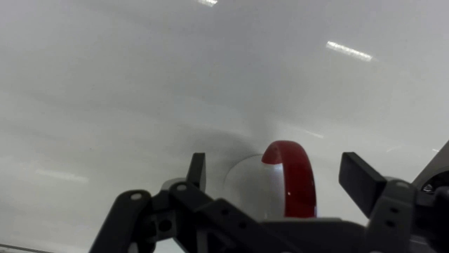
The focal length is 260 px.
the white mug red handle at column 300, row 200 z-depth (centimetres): 13.2
